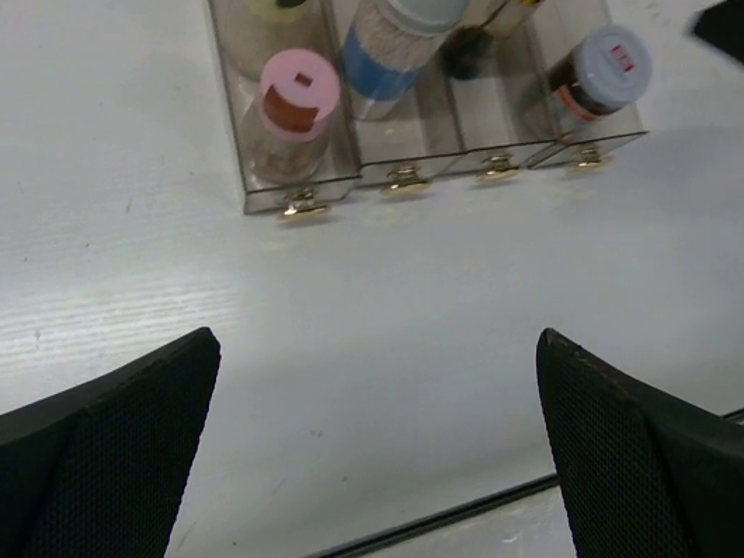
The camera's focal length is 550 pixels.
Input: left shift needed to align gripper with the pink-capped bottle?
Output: Yes
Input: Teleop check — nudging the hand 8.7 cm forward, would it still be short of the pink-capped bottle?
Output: Yes
